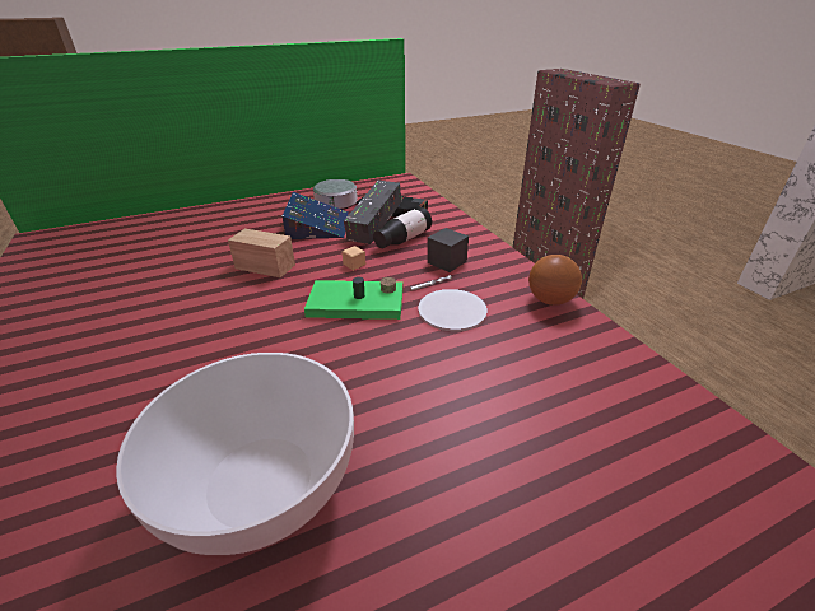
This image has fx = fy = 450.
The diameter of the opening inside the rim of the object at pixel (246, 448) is 165mm.
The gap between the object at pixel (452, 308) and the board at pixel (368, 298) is 23mm.
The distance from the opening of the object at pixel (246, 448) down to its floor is 70mm.
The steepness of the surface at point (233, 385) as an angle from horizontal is 74 degrees.
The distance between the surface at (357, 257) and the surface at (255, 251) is 147mm.
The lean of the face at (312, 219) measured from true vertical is 67 degrees.
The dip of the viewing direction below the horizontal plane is 35 degrees.
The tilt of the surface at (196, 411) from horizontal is 66 degrees.
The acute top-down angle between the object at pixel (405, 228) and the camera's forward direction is 42 degrees.
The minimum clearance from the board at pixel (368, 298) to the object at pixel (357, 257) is 50mm.
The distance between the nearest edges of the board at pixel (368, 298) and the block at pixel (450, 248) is 81mm.
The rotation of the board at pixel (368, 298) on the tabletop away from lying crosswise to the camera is 2 degrees.
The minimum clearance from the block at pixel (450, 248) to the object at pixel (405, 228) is 60mm.
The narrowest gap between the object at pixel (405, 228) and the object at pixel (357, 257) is 44mm.
